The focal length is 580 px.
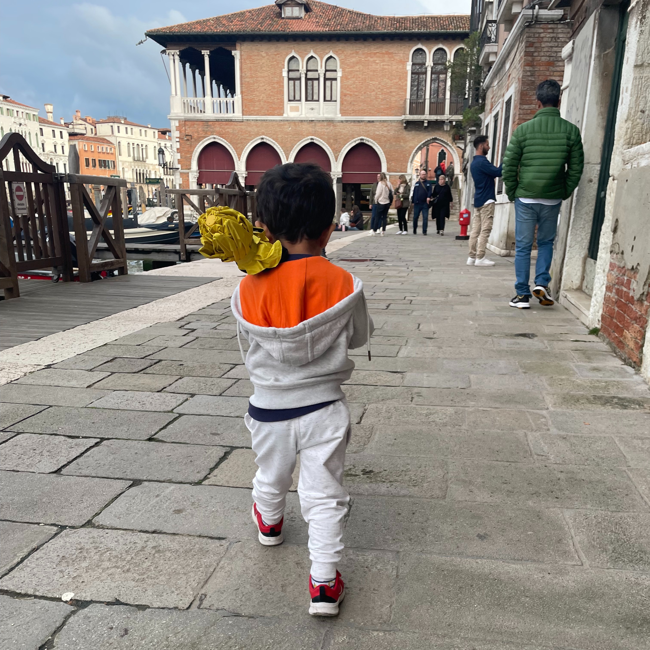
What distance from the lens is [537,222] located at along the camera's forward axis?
5.64m

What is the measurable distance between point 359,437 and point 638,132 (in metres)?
3.10

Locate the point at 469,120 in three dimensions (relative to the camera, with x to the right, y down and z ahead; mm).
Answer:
(4753, -6722, 18969)

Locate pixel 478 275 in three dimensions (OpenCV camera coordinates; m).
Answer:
(2.14, -0.69, 8.05)

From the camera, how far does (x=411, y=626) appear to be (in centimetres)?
153

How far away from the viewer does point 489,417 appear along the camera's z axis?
9.68 feet

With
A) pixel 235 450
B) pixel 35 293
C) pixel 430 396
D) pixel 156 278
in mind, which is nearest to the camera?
pixel 235 450

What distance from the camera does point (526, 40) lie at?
9.61m

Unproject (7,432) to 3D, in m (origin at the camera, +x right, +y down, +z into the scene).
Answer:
(-1.54, 0.52, 2.79)

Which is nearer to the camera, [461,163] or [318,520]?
[318,520]

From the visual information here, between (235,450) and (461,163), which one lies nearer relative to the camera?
(235,450)

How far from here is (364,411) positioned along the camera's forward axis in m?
3.07

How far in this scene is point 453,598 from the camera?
1635 millimetres

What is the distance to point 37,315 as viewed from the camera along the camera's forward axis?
5465mm

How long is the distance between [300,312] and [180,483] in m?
1.06

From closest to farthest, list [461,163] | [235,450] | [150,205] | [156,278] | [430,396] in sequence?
[235,450] < [430,396] < [156,278] < [461,163] < [150,205]

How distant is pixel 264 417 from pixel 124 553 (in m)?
0.67

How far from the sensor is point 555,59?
9711mm

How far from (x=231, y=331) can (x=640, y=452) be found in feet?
10.7

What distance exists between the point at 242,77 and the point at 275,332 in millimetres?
35161

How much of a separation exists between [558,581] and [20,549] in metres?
1.68

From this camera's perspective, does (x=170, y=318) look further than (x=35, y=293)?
No

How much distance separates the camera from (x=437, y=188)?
51.9 ft
